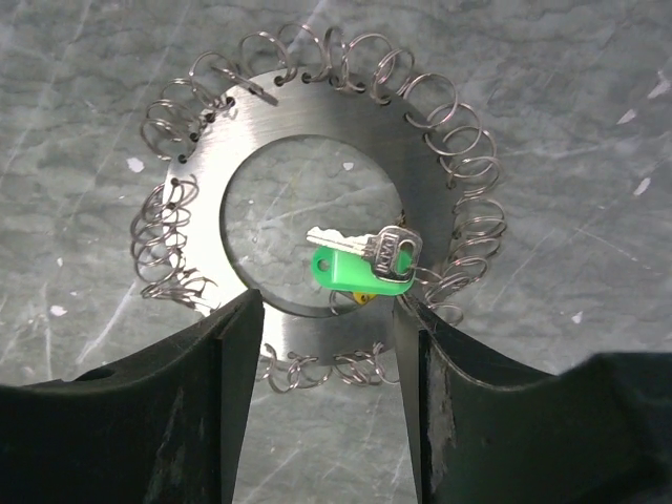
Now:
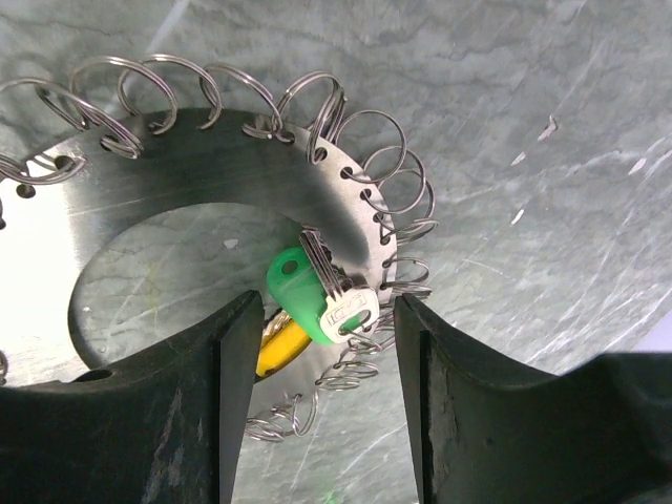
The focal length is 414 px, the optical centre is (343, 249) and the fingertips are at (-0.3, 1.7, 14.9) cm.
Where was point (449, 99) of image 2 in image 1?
[532, 54]
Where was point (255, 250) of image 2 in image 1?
[366, 175]
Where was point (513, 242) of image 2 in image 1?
[644, 219]
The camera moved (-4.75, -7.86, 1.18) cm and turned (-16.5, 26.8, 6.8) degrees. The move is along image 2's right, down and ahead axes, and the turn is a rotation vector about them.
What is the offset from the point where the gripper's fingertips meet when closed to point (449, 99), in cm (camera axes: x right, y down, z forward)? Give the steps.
Same point in image 1: (532, 54)
Lens distortion: small
Corrected for the turn = (532, 54) rotated by (16.5, -26.8, -6.8) degrees = (308, -105)
Shift in y = -105 - 99 = -204 px
Pixels from centre = -105 - 249 = -354 px
Depth = (focal length * move down - pixels from centre * move ahead) / shift = (414 * (-7.86) - (-354) * 1.18) / (-204) = (-3254.04 - (-417.72)) / (-204) = -2836.32 / (-204) = 13.9 cm
Right of the camera = (x - centre x) * depth / focal length = (449 - 343) * 13.9 / 414 = 3.6 cm
Down from the camera = (y - centre y) * depth / focal length = (99 - 249) * 13.9 / 414 = -5.0 cm
Offset = (right, down, depth) - fingertips = (3.6, -5.0, 13.9) - (-0.3, 1.7, 14.9) = (3.9, -6.7, -1.0) cm
Between the fingers? no
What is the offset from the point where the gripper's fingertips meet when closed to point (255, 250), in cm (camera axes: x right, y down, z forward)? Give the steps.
Same point in image 1: (366, 175)
Lens distortion: small
Corrected for the turn = (366, 175) rotated by (16.5, -26.8, -6.8) degrees = (132, 35)
Shift in y = 35 - 250 = -215 px
Pixels from centre = 35 - 249 = -214 px
Depth = (focal length * move down - pixels from centre * move ahead) / shift = (414 * (-7.86) - (-214) * 1.18) / (-215) = (-3254.04 - (-252.52)) / (-215) = -3001.52 / (-215) = 14.0 cm
Right of the camera = (x - centre x) * depth / focal length = (255 - 343) * 14.0 / 414 = -3.0 cm
Down from the camera = (y - centre y) * depth / focal length = (250 - 249) * 14.0 / 414 = 0.0 cm
Offset = (right, down, depth) - fingertips = (-3.0, 0.0, 14.0) - (-0.3, 1.7, 14.9) = (-2.7, -1.7, -0.9) cm
Between the fingers? maybe
